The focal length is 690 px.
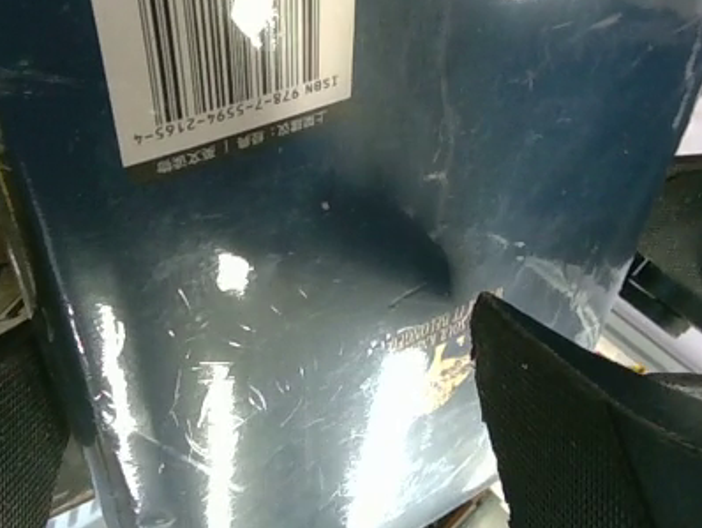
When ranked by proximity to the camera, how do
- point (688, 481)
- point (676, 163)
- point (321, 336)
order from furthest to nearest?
1. point (676, 163)
2. point (321, 336)
3. point (688, 481)

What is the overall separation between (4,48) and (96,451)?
7.3cm

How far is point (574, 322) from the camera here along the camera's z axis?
7.61 inches

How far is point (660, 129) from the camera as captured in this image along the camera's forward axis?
163 mm

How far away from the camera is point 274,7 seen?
0.085m

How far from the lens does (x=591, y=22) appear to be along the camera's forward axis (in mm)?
125

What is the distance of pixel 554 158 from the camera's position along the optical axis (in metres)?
0.143

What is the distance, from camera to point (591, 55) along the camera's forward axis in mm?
131

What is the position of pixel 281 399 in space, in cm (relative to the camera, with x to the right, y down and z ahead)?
(-1.4, 2.6, 13.4)

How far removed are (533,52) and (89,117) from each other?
0.255ft

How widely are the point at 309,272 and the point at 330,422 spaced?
0.045m

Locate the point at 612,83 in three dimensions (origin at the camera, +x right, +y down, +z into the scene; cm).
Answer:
(5.2, -3.6, 14.0)

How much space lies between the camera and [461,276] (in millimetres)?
147

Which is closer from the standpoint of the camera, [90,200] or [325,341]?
[90,200]

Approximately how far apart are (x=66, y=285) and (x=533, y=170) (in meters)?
0.093

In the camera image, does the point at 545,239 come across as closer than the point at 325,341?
No

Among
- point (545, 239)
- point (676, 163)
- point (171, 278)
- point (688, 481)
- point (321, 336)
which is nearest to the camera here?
point (688, 481)

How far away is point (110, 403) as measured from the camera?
0.107 m

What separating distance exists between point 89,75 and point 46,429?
74 millimetres

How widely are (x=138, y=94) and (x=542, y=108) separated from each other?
0.262ft

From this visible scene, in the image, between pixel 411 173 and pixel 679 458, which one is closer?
pixel 679 458

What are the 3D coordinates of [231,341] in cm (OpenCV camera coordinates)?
(-2.0, 1.3, 11.6)

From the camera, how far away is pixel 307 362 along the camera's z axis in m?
0.133
